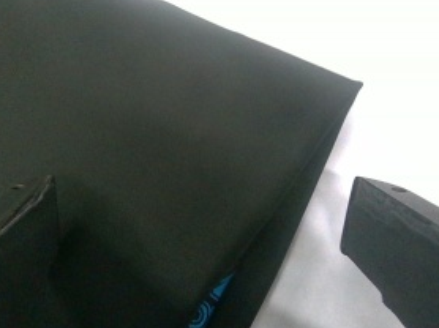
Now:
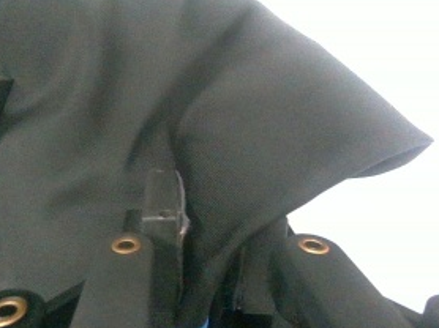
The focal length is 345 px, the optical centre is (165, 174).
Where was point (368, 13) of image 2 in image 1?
out of view
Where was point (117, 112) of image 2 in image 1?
out of view
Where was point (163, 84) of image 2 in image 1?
out of view
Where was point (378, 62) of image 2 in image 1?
out of view
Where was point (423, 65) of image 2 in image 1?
out of view
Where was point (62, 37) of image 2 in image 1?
out of view
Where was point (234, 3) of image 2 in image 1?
out of view
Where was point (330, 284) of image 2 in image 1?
on the gripper
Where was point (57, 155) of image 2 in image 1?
out of view
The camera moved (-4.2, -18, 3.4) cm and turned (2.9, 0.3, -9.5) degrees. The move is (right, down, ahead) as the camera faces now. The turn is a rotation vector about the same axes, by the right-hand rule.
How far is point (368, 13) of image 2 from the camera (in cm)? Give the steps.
In image 1: out of view, so can't triangulate
Estimated depth ≈ 21.3 cm
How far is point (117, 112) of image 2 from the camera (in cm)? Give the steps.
In image 1: out of view, so can't triangulate
Estimated depth ≈ 12.0 cm
